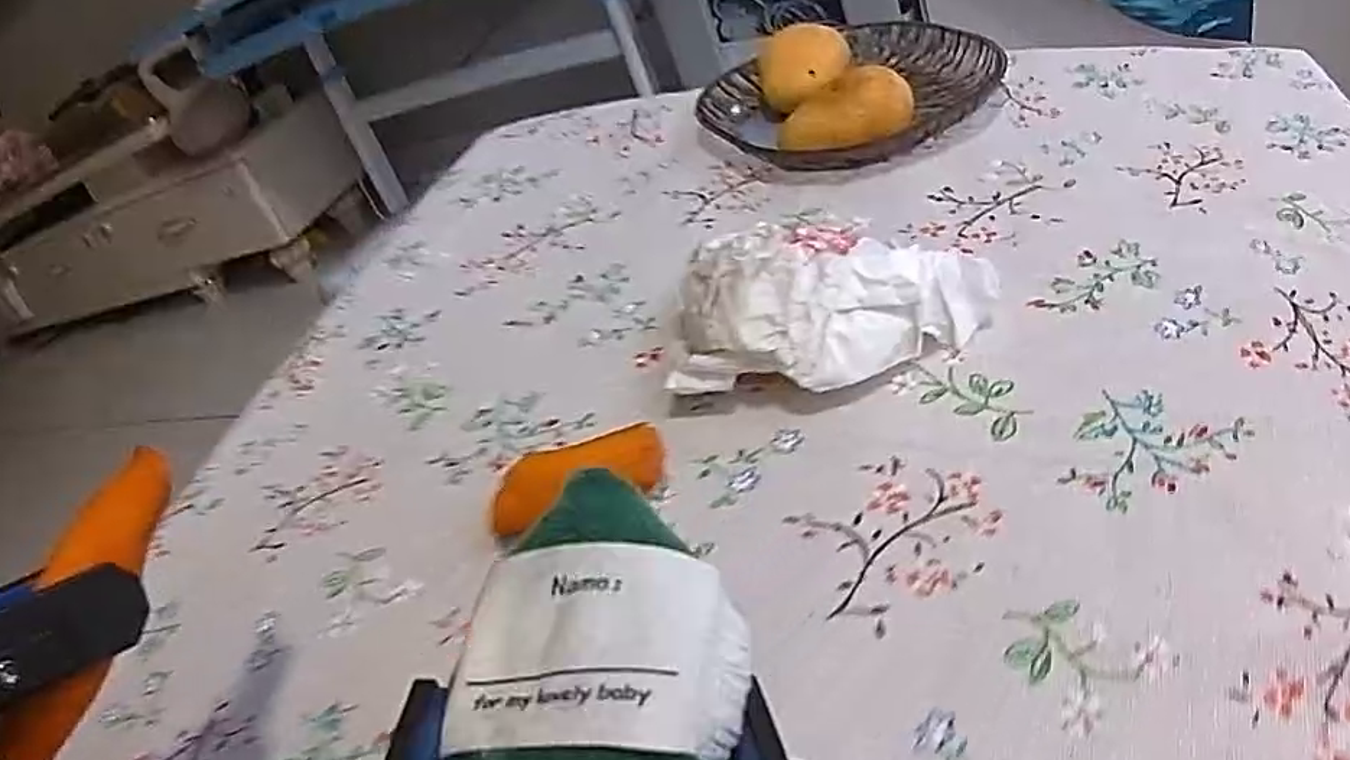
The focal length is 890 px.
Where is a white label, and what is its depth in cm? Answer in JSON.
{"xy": [589, 645], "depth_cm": 10.6}
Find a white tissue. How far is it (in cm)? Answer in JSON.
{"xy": [767, 299], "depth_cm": 24.8}
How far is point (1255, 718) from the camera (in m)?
0.14
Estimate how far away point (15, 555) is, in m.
1.39
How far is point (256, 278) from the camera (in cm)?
179.1
